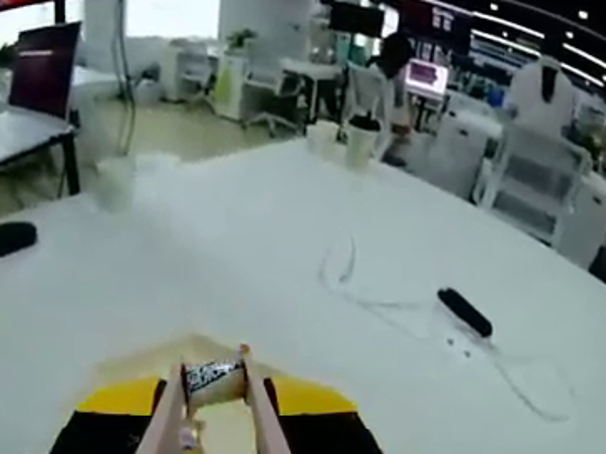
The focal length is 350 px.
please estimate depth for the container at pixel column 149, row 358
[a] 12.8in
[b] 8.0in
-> [a]
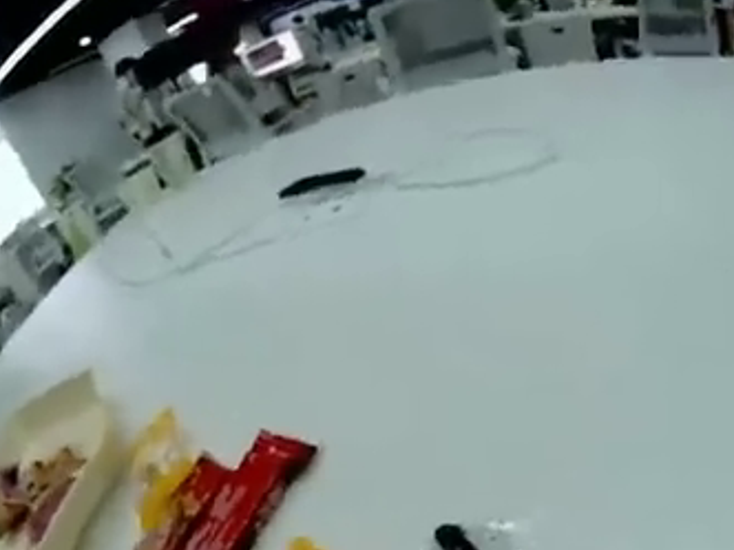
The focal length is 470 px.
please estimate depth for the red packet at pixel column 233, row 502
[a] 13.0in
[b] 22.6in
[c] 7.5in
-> [c]
